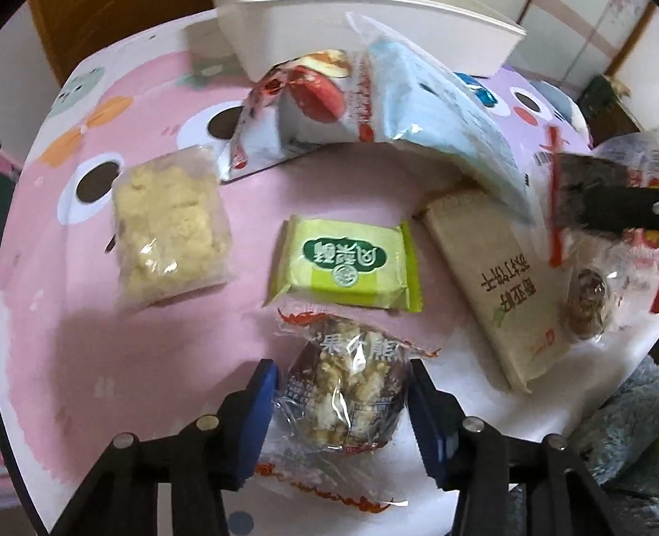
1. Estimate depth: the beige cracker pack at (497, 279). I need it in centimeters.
~14.2 centimeters
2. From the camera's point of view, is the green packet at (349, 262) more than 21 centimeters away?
no
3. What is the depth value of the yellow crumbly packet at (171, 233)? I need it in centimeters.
~11.7 centimeters
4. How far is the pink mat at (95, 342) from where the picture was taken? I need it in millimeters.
~122 millimeters
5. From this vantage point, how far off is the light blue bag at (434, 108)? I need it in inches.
~4.4 inches
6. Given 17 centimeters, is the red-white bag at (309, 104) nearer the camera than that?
yes
